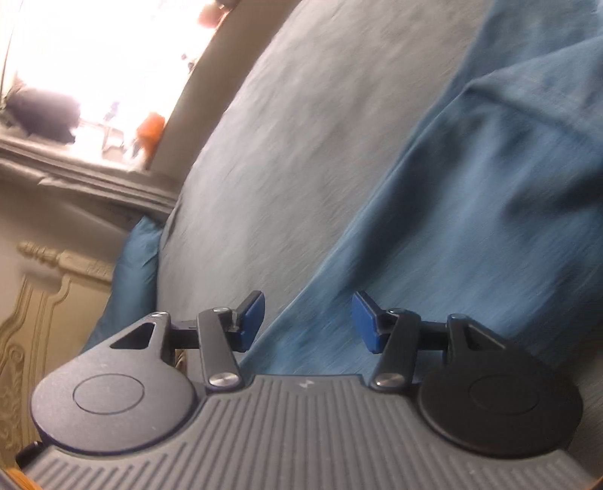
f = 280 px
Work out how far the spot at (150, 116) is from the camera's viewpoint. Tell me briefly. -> 1441 millimeters.
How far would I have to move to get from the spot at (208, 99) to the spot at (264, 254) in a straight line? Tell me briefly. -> They're about 1293 millimeters apart.
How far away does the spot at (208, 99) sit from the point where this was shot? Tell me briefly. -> The depth is 1300 millimeters.
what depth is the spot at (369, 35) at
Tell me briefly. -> 288 millimeters, roughly.
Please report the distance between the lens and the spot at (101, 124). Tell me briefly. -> Close to 1737 millimeters.
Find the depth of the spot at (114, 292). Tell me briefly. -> About 859 millimeters from the camera.
